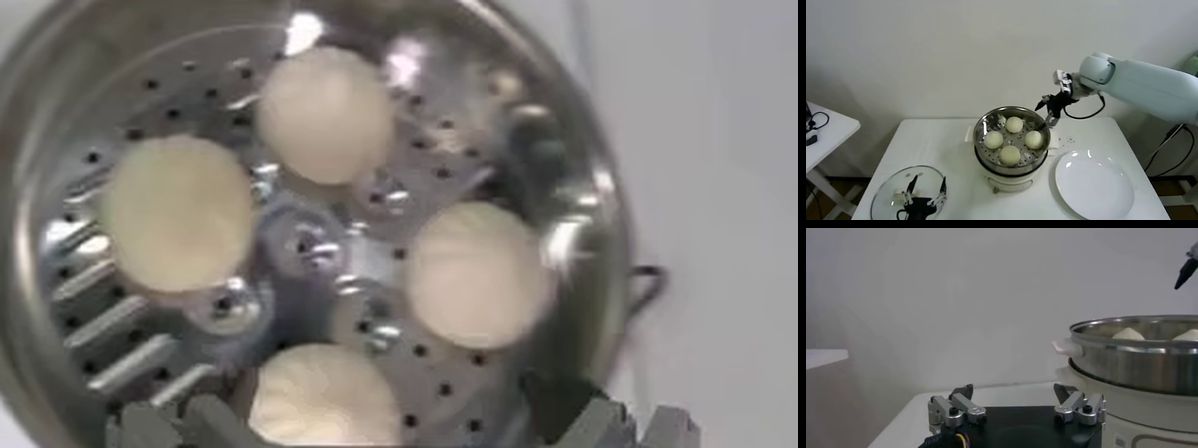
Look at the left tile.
(1) Judging from the image, how far is the baozi seen at (325, 113) from the steamer seen at (16, 145)?
A. 48 millimeters
B. 70 millimeters
C. 149 millimeters
D. 102 millimeters
Solution: C
(2) Quick check: width of the baozi seen at (325, 113)?
A. 130 millimeters
B. 75 millimeters
C. 227 millimeters
D. 396 millimeters
Solution: B
(3) What's the depth to the baozi seen at (325, 113)?
A. 757 millimeters
B. 1578 millimeters
C. 363 millimeters
D. 174 millimeters
Solution: C
(4) What's the depth of the steamer seen at (16, 145) in this frame?
A. 568 millimeters
B. 316 millimeters
Solution: B
